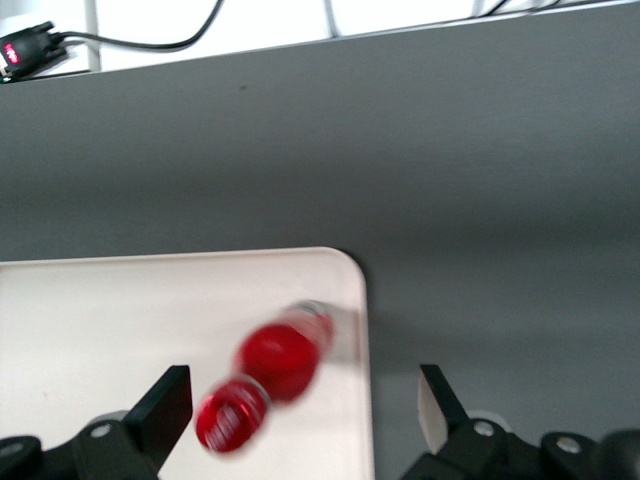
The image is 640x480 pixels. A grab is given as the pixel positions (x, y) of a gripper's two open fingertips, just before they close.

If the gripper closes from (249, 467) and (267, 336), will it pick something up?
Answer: Yes

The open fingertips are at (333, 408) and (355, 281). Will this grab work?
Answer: No

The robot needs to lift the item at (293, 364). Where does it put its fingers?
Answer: [[177, 399], [314, 389]]

